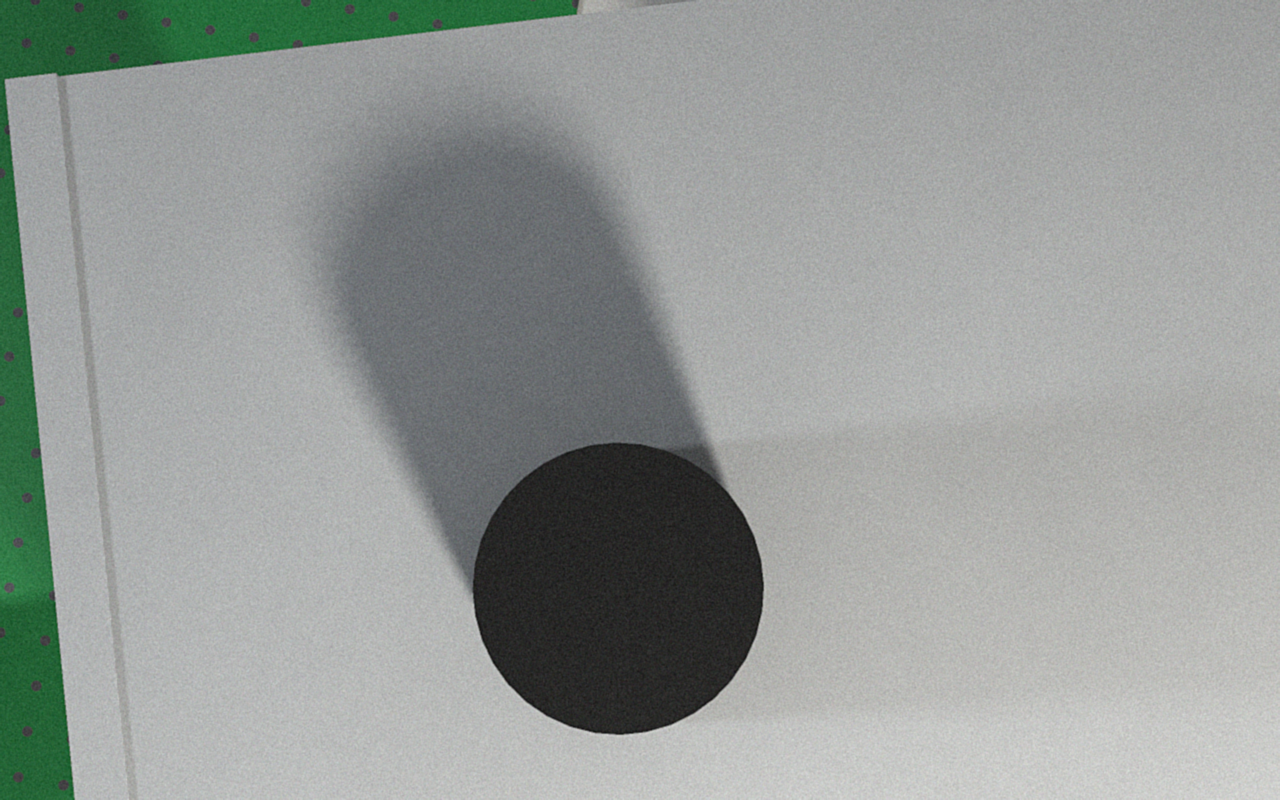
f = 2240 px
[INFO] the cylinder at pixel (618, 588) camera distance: 0.357 m
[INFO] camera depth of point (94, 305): 0.390 m
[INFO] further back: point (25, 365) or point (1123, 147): point (25, 365)
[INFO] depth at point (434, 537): 0.386 m
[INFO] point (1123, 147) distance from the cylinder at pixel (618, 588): 0.121 m
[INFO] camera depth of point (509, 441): 0.388 m
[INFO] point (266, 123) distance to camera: 0.393 m
